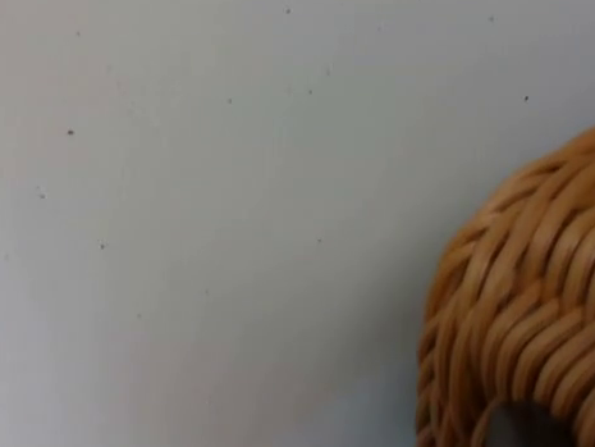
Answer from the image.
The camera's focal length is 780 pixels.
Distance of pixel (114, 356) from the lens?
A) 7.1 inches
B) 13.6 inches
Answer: A
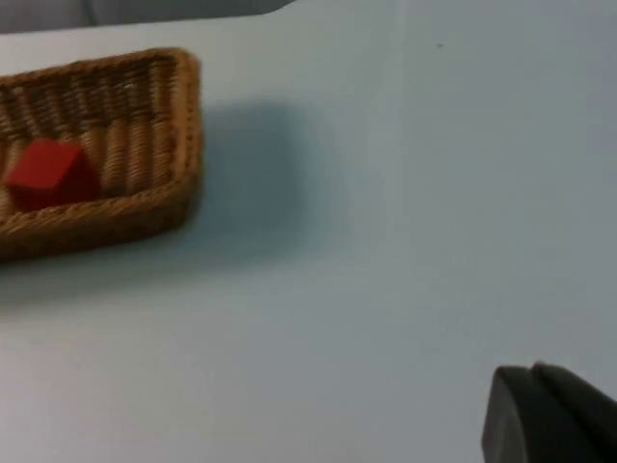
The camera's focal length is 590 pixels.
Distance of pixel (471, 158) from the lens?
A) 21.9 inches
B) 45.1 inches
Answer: A
